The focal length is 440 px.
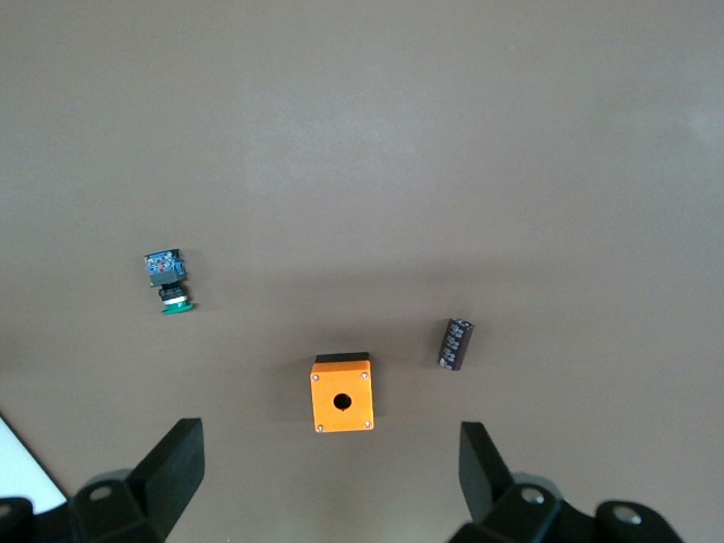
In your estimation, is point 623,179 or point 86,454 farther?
point 86,454

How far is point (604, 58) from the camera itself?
51.6 centimetres

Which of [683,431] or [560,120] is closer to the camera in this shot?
[560,120]

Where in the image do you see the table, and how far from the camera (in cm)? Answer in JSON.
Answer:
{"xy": [328, 474], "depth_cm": 61.2}

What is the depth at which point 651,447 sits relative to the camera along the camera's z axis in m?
0.604

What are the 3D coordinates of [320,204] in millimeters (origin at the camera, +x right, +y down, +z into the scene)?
(-55, -86, 546)

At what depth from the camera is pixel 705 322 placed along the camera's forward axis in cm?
57.3

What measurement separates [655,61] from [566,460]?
52.8 cm

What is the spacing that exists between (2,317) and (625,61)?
2.780 feet

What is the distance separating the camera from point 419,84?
0.521 meters

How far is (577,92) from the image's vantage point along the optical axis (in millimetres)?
523

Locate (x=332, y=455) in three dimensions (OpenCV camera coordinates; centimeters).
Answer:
(-4.6, 25.3, 60.7)

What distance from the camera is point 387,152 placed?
53.5cm

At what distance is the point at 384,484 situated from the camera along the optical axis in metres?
0.615

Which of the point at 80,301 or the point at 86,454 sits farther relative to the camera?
the point at 86,454

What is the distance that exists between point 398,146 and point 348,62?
11.4 centimetres

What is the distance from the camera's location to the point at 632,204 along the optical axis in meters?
0.546

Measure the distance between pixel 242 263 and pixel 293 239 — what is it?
0.073 metres
